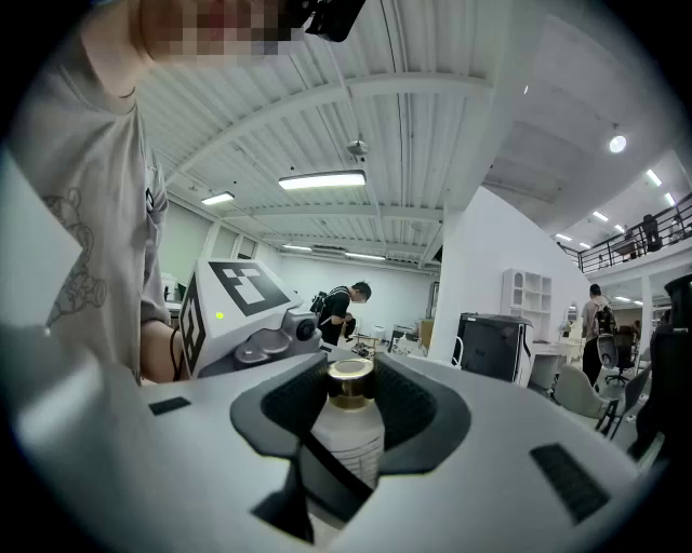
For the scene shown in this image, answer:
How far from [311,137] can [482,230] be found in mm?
3107

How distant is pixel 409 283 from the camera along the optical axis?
5.003m

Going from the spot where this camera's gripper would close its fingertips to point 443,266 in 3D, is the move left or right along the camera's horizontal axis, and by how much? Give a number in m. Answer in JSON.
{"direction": "right", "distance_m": 1.158}

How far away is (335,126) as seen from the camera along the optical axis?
4.329ft

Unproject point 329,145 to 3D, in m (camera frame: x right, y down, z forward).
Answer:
(-0.235, -1.480, 1.573)

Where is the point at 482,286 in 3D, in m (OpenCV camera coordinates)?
(2.275, 0.200, 2.358)

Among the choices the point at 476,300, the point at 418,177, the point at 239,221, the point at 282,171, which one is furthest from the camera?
the point at 239,221

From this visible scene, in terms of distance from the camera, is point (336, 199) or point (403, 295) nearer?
point (336, 199)

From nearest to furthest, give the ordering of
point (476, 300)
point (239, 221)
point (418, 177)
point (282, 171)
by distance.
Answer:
point (418, 177) → point (282, 171) → point (476, 300) → point (239, 221)

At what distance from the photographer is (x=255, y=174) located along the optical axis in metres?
2.187

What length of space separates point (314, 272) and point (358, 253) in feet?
5.836

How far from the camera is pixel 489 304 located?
2.287m

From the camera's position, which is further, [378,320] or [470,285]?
[378,320]

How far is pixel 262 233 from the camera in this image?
4.962 meters

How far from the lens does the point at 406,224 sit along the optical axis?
3.049 metres

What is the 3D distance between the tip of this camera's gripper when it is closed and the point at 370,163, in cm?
218.9

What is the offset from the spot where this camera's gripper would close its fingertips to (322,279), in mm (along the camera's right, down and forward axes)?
(-900, 84, 5321)

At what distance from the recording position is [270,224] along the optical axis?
14.226 ft

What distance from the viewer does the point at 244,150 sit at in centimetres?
165.9

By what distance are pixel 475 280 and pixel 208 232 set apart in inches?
263.28

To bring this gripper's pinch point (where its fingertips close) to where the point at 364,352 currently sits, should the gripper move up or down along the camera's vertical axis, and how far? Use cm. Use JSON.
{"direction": "down", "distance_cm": 83.1}

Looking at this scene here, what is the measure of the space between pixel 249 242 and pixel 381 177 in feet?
16.035

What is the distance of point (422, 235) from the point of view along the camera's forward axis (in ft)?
11.076

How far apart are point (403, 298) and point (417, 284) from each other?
2.055 feet

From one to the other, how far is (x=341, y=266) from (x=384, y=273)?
4.710 ft

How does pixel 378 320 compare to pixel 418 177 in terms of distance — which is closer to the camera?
pixel 418 177

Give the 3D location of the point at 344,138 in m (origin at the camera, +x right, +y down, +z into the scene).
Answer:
(-0.059, -1.465, 1.460)
